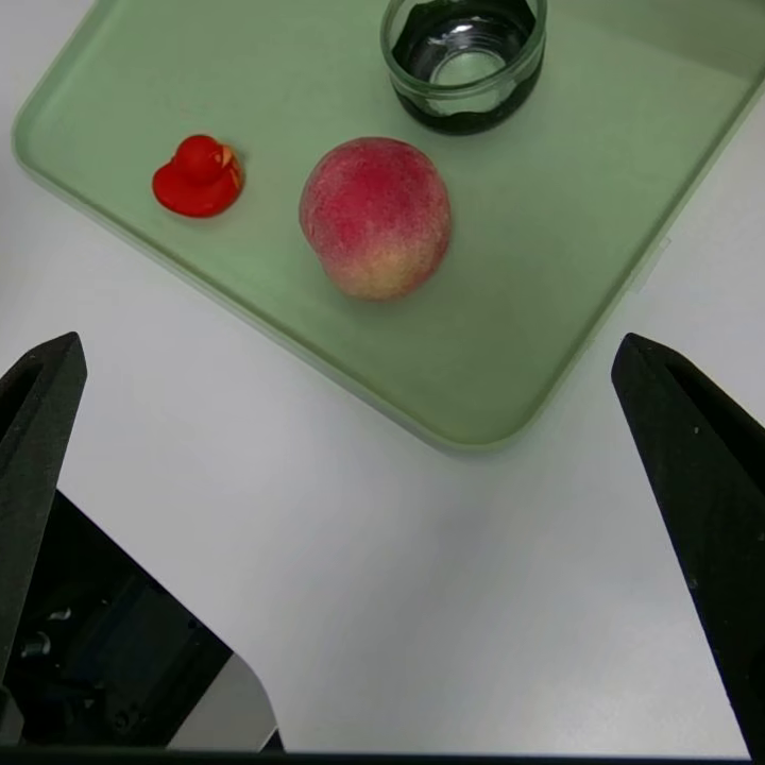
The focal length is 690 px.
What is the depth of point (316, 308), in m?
0.37
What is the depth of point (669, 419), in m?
0.10
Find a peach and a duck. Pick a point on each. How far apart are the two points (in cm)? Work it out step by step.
Peach: pixel (373, 200), depth ≈ 29.7 cm
Duck: pixel (199, 182), depth ≈ 37.6 cm
Gap across the image ≈ 9.1 cm
Depth gap = 37.6 - 29.7 = 7.9 cm
Distance = sqrt(gap across the image^2 + depth gap^2) = sqrt(9.1^2 + 7.9^2) = 12.1 cm
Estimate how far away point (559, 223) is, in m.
0.34
